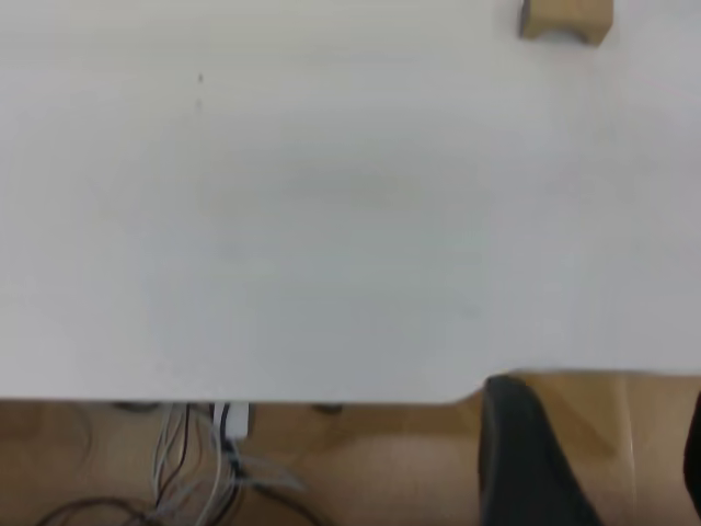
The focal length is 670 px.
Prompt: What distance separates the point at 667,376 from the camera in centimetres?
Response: 45.7

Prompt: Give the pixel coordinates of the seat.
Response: Not visible

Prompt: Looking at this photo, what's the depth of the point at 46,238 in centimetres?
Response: 47.1

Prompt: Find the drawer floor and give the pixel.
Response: Not in the image

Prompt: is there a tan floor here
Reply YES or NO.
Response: YES

